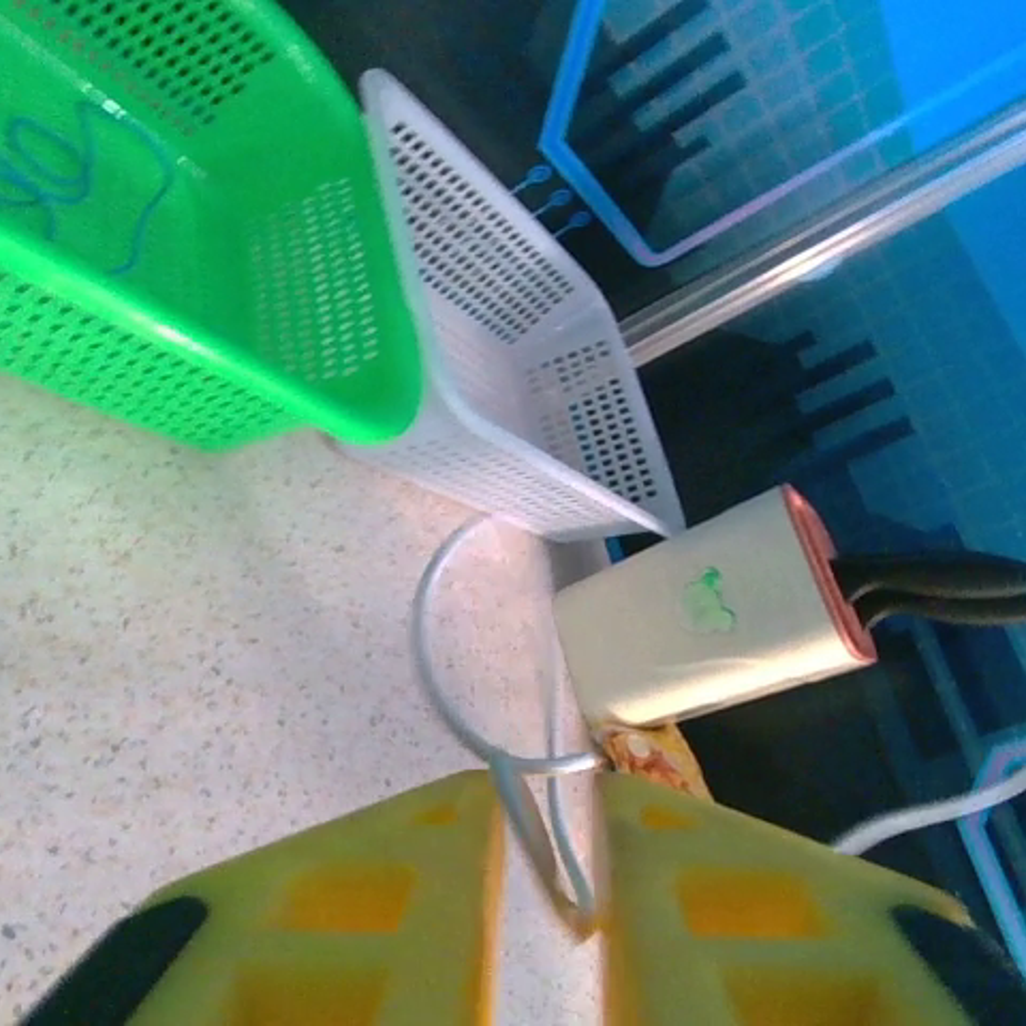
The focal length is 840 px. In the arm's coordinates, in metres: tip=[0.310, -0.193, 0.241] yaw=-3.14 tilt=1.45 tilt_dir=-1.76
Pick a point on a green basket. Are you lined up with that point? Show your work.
Green basket: pixel (114, 197)
Where the gripper would land if lowered vertically: left of the image
Gap right in the image ≈ -0.071 m (measured in the arm's xy plane; from this camera angle, the point appears right of the landing spot)
Gap up in the image ≈ 0.362 m
Image right, in the arm's axes = (cos(yaw), sin(yaw)) = (cos(-3.14), sin(-3.14)) = (-1.000, -0.002)
Image up, in the arm's axes = (-sin(yaw), cos(yaw)) = (0.002, -1.000)
Move = gap right × image right + gap up × image up = -0.071 × (-1.000, -0.002) + 0.362 × (0.002, -1.000) = (0.072, -0.362) m
Goal = tip + move = (0.310, -0.193) + (0.072, -0.362) = (0.382, -0.555) m
Length of the move = √(0.072² + (-0.362)²) = 0.369 m
Lined up (within 0.02 m)? 0.369 ≥ 0.02, so no
